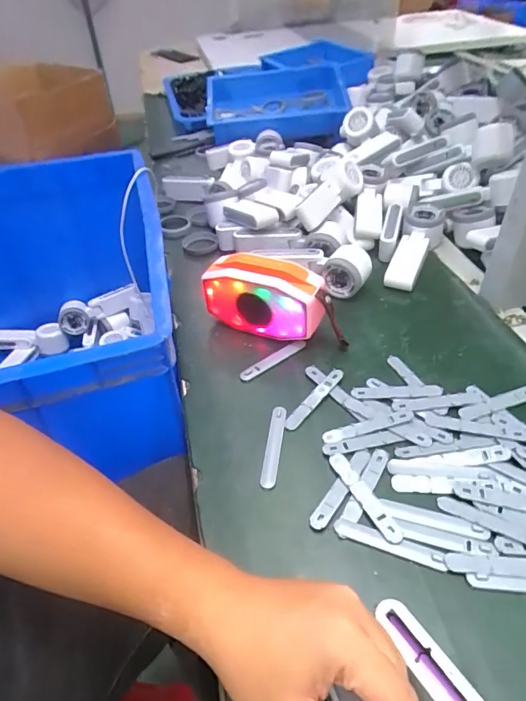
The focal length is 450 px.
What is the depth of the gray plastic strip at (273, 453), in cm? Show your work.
Edge pixels: (279, 406), (266, 489)
True size ≈ 8.5 cm
Size in the image = √((279 − 266)² + (489 − 406)²) = 84 px
Depth = focal length × true size ÷ size in the image = 450 × 8.5 ÷ 84 = 45.5 cm
